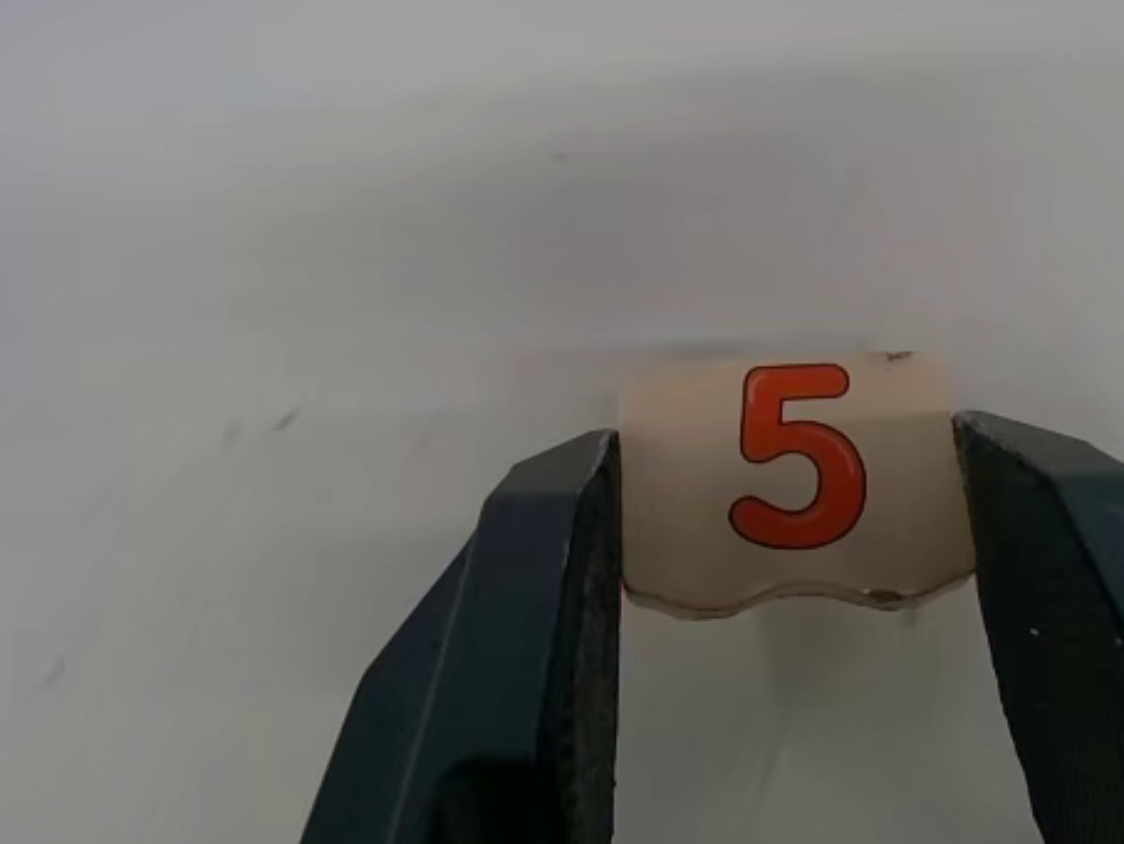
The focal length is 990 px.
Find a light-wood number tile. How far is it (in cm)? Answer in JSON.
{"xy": [798, 481], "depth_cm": 9.9}
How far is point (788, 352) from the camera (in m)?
0.139
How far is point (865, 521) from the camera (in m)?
0.098
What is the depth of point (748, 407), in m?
0.104
